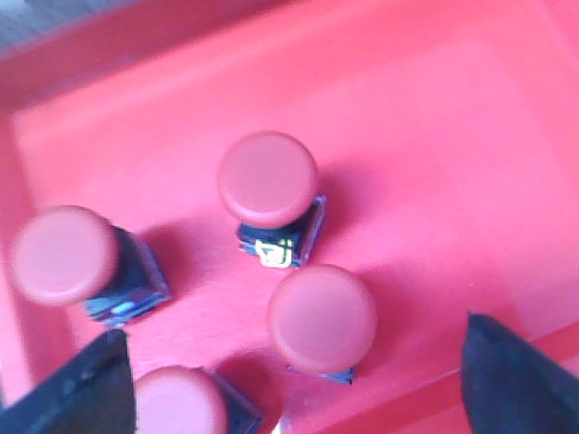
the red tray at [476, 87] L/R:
right
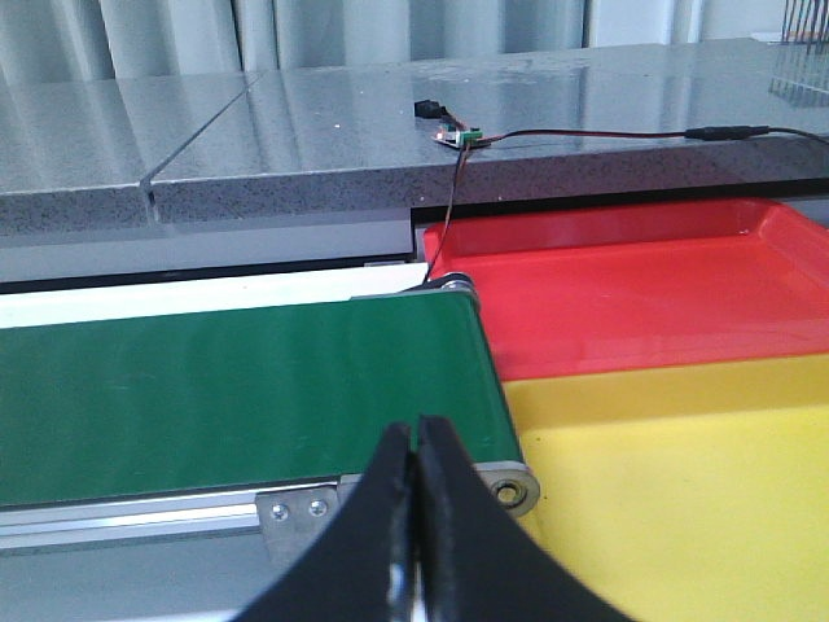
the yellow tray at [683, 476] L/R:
right
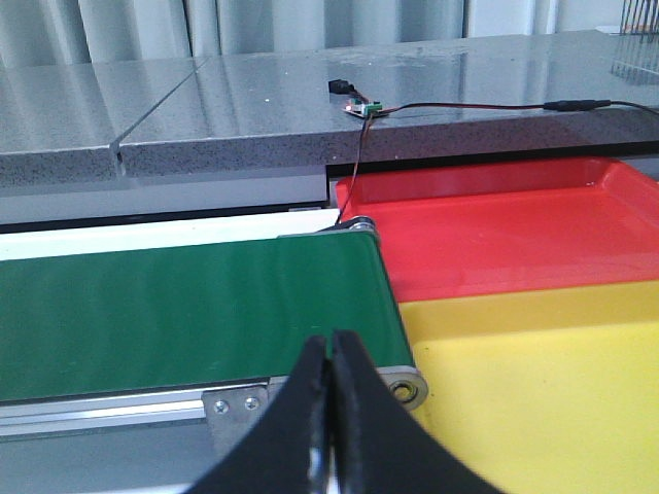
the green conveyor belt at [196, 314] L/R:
left
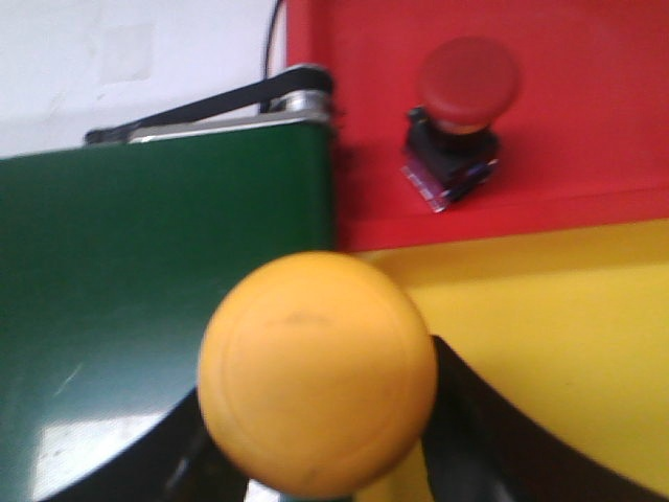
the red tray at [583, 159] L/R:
right
